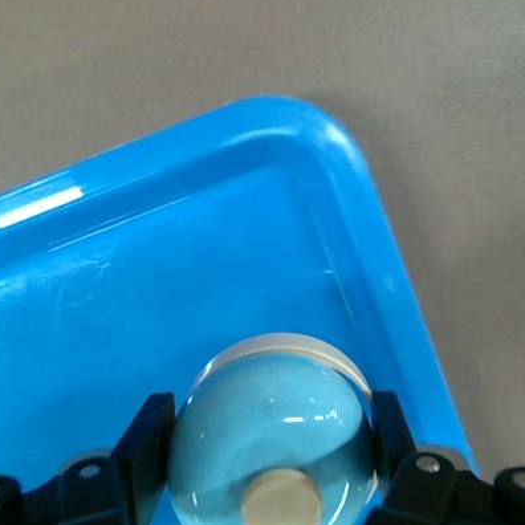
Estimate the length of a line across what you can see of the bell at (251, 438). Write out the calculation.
Actual size ≈ 5.3 cm
Edge pixels: (173, 438), (371, 438)
Apparent size = 371 − 173 = 198 px
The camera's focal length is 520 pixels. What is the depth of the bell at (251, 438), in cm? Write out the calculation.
Depth = focal length × actual size ÷ apparent size = 520 × 5.3 ÷ 198 = 13.9 cm
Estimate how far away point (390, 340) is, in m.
0.192
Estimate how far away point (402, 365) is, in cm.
19.3
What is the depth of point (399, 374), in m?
0.196
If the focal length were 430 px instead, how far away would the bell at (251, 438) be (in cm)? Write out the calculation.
Depth = focal length × actual size ÷ apparent size = 430 × 5.3 ÷ 198 = 11.5 cm
